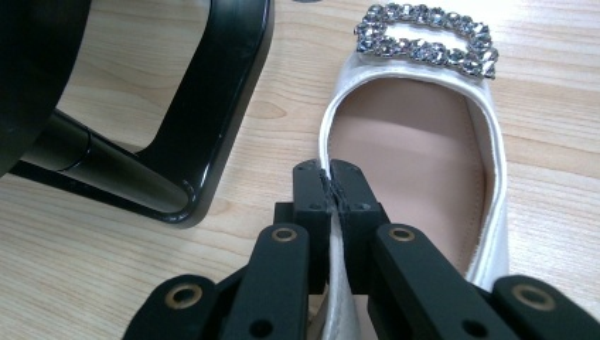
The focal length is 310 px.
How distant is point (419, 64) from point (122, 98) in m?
0.176

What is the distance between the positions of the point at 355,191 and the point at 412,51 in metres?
0.068

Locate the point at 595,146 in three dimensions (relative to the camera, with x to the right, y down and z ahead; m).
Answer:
(0.139, -0.011, 0.143)

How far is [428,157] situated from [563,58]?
96 mm

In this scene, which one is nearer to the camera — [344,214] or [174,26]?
[344,214]

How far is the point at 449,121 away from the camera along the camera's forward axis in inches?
5.64

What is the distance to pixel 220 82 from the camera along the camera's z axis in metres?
0.173

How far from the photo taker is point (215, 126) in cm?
16.4

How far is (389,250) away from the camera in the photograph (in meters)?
0.067

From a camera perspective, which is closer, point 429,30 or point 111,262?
point 429,30

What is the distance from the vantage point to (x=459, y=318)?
4.8 cm

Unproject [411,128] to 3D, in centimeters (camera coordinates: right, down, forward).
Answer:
(5.5, -2.0, 15.0)

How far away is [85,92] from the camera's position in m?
0.200

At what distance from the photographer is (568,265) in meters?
0.129

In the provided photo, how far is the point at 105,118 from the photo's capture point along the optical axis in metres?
0.191

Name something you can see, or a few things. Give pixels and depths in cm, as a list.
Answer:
- white flat shoe (426, 142): 14.6 cm
- rhinestone buckle (426, 37): 12.4 cm

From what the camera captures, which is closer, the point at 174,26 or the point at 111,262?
the point at 111,262

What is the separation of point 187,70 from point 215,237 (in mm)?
98
